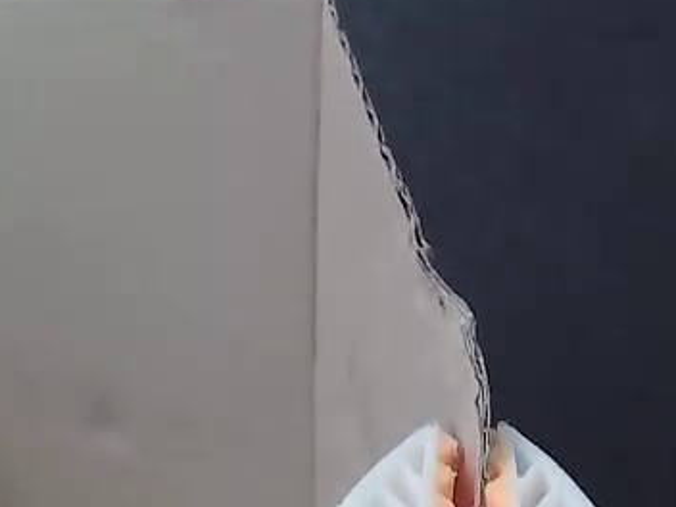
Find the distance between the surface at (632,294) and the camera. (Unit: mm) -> 327
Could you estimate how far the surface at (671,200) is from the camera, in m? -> 0.343
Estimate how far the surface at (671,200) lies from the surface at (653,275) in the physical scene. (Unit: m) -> 0.031
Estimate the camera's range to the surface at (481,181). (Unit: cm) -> 36.8
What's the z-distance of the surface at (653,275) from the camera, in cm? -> 32.9
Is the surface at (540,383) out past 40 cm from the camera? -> nope
